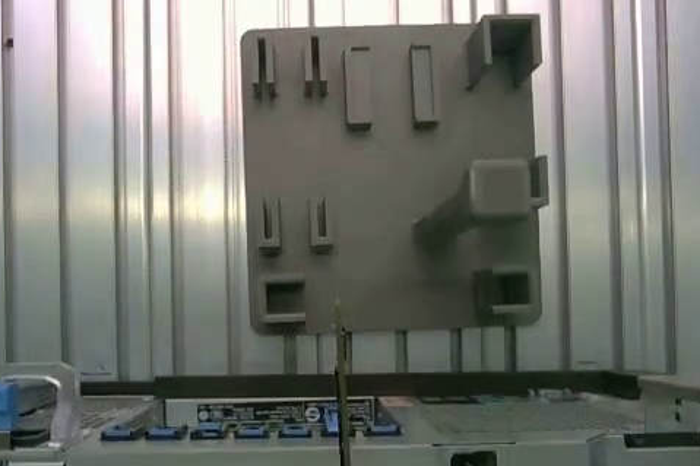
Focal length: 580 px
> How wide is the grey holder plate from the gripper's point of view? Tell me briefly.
0.201 m, roughly.
